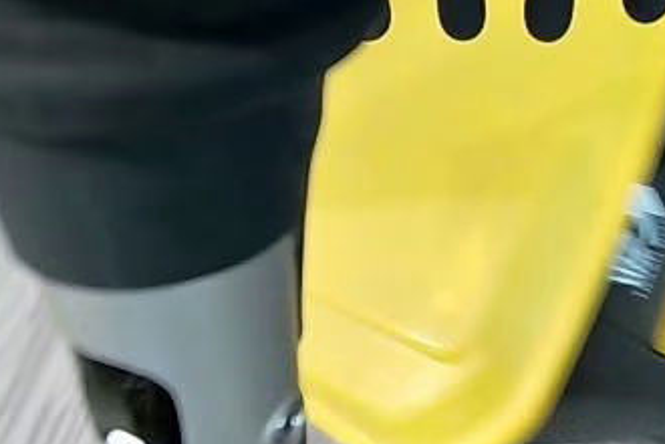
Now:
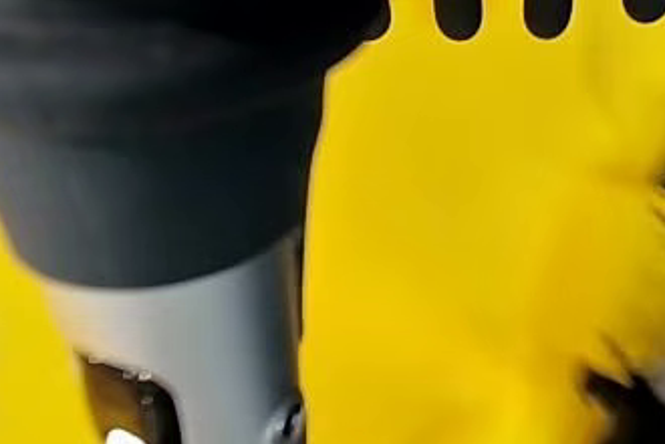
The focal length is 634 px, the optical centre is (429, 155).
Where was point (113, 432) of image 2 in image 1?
on the gripper
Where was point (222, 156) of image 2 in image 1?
on the gripper
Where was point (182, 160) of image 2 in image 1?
on the gripper
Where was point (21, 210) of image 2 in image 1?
on the gripper
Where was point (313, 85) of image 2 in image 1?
on the gripper
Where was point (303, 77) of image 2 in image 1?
on the gripper
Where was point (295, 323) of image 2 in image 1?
on the gripper
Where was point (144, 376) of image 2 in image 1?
on the gripper
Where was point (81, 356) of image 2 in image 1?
on the gripper
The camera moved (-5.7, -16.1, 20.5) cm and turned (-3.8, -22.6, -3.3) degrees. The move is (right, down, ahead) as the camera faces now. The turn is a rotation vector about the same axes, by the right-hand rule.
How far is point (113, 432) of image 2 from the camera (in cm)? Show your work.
In image 1: it moves with the camera, so can't triangulate
Depth: about 7.4 cm
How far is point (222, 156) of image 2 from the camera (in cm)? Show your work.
In image 1: it moves with the camera, so can't triangulate
Depth: about 6.2 cm
